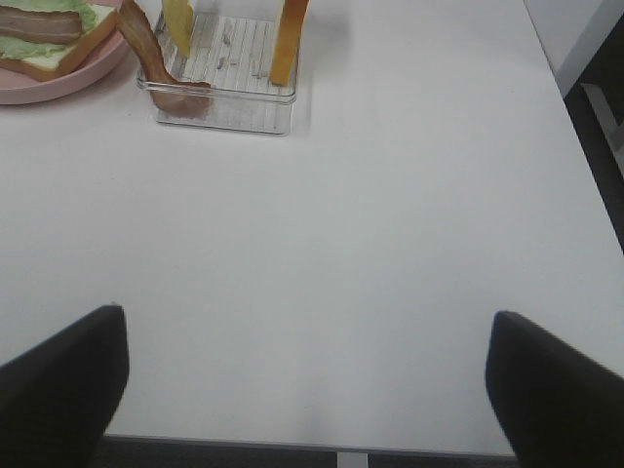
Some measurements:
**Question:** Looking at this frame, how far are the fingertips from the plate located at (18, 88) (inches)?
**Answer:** Around 15.9 inches, I'd say.

